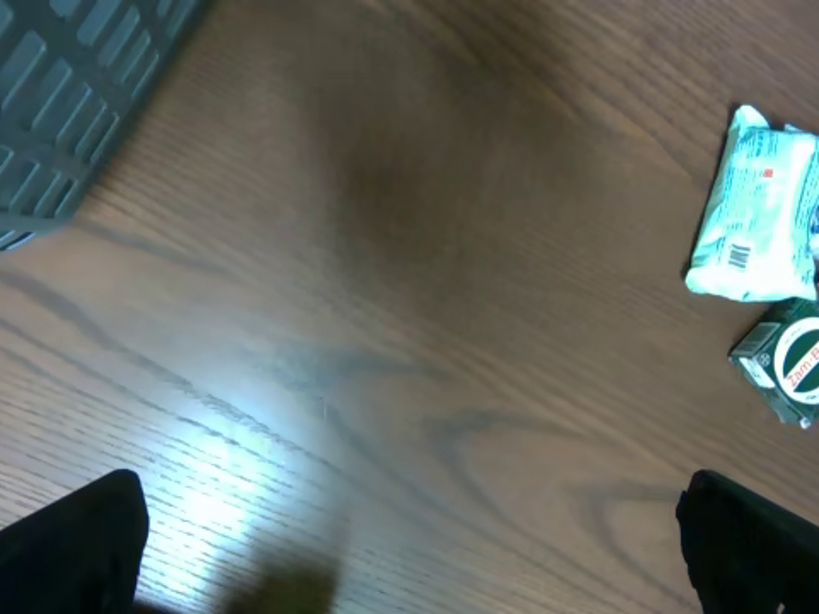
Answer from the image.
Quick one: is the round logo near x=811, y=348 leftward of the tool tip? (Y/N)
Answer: N.
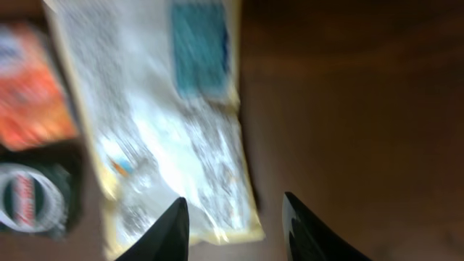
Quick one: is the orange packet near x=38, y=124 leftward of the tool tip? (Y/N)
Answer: Y.
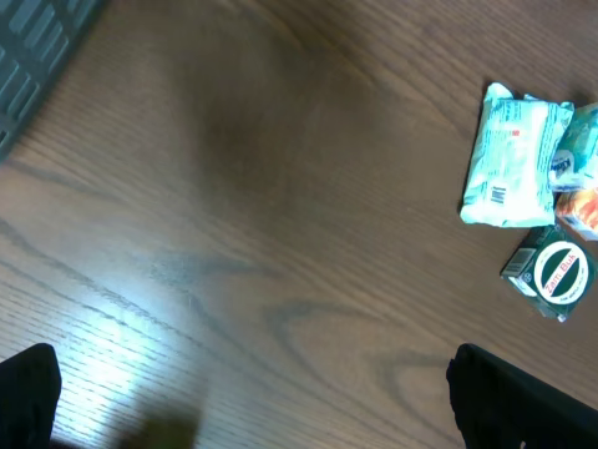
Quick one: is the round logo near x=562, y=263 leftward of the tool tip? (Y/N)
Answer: N.
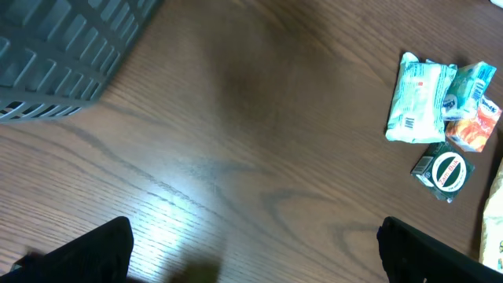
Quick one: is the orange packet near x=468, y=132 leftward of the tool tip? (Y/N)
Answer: N.
